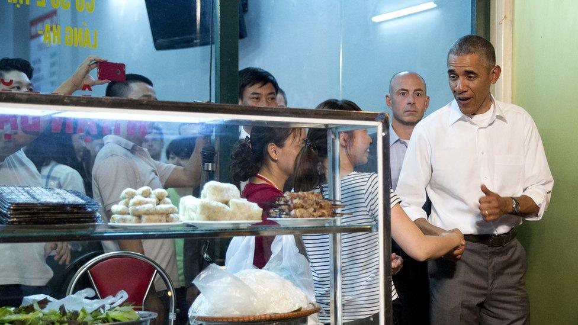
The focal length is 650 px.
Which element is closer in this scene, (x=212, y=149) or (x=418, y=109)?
(x=212, y=149)

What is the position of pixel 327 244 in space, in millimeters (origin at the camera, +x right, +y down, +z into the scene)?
(140, 297, 2332)

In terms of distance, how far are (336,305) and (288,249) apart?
0.26m

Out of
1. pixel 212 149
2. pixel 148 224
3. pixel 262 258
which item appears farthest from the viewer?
pixel 212 149

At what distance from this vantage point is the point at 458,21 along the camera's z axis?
480cm

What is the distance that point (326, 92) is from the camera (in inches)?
169

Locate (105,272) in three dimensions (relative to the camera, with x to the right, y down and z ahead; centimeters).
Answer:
(-69, 42, 245)

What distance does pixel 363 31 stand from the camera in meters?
4.43

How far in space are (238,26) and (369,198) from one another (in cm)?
193

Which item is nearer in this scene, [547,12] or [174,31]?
[174,31]

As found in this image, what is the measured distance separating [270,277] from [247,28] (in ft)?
7.19

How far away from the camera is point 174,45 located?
142 inches

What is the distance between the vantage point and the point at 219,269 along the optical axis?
7.01ft

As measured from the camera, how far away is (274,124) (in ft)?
6.93

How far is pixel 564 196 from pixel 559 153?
0.29 m

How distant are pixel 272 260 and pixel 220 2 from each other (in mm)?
1891

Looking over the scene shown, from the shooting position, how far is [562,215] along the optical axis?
4.25 metres

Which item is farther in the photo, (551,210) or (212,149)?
(551,210)

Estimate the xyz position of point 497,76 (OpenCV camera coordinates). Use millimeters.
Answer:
(1172, -483, 3643)

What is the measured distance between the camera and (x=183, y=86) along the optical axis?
3633 millimetres

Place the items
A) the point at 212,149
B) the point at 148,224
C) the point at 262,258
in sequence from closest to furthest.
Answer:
the point at 148,224 < the point at 262,258 < the point at 212,149

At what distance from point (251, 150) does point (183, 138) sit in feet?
0.83

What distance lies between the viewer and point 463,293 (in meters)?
3.41
